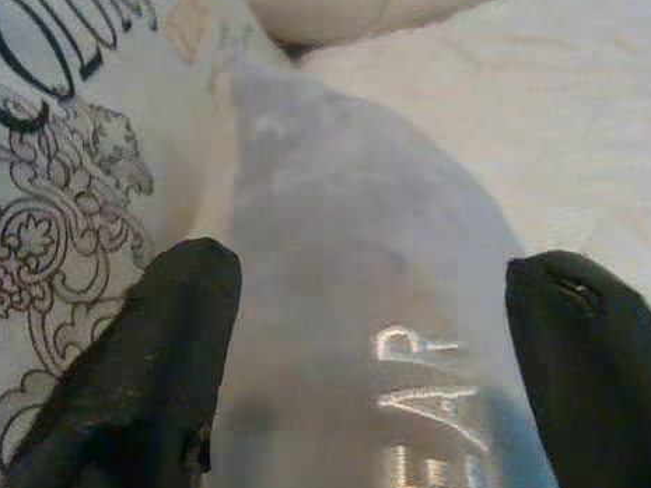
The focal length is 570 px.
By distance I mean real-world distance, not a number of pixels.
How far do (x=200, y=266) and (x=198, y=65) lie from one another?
42.2cm

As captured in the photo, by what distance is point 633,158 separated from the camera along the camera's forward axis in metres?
0.541

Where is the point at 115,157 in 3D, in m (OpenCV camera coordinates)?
(-0.109, -0.045, 0.293)

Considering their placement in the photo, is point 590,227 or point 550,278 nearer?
point 550,278

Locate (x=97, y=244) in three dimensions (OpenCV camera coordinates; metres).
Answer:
(-0.102, 0.000, 0.254)

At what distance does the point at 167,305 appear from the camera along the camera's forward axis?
0.078m

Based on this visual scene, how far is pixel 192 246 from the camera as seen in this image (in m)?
0.101

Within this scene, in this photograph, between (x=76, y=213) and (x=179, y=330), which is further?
(x=76, y=213)

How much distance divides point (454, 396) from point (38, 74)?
239 millimetres

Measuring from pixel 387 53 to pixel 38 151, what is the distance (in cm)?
75.6

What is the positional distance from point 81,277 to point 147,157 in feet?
0.360

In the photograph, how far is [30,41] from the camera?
0.265m

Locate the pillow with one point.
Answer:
[350, 245]

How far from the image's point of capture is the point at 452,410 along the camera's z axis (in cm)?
12.6

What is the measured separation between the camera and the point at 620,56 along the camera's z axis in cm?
71.6

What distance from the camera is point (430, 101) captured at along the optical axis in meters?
0.753

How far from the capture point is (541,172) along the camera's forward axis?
1.843 ft

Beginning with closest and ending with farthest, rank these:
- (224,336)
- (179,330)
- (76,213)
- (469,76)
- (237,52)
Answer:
(179,330), (224,336), (76,213), (237,52), (469,76)
